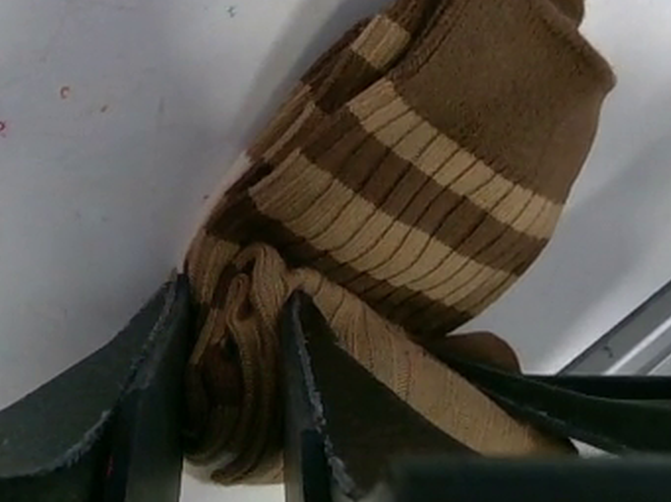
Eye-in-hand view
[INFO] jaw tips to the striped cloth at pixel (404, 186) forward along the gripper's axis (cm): 1.9
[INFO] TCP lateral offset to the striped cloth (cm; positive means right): 3.2
